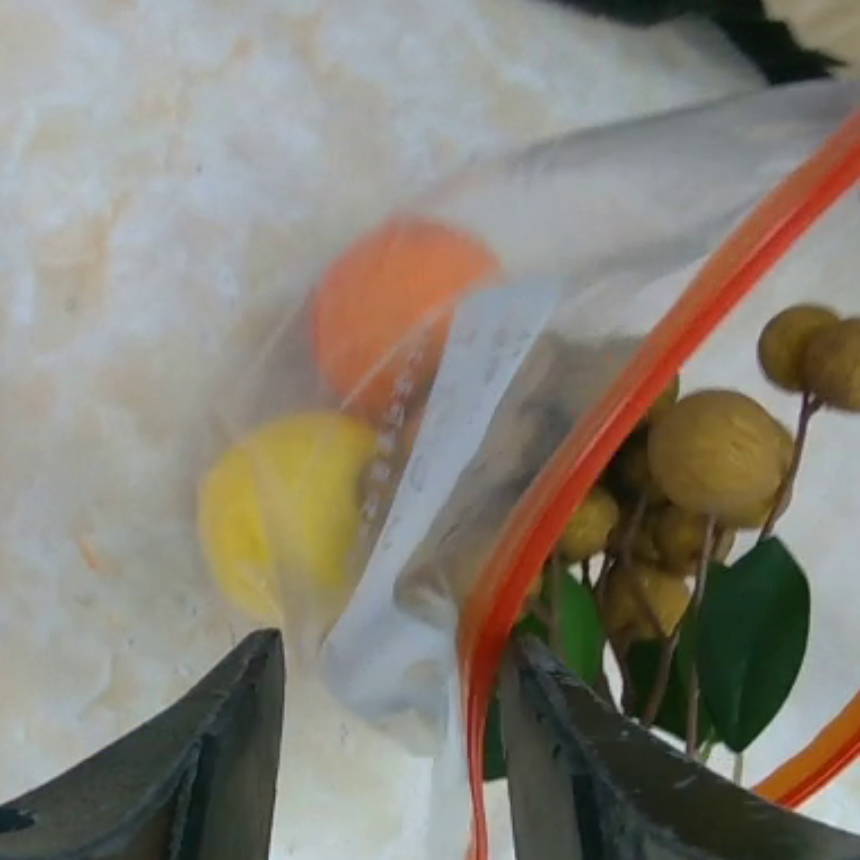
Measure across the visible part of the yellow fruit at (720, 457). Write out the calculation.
Real span ≈ 2.7 cm
Opposite edges: (672, 409), (763, 500)
Apparent span = √((763 − 672)² + (500 − 409)²) = 129 px
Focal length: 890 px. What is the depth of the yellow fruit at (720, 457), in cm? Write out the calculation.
Depth = focal length × real span / apparent span = 890 × 2.7 / 129 = 18.6 cm
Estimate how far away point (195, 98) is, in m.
0.397
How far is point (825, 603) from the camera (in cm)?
43.1
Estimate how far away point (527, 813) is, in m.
0.120
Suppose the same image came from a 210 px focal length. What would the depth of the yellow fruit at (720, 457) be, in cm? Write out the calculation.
Depth = focal length × real span / apparent span = 210 × 2.7 / 129 = 4.4 cm
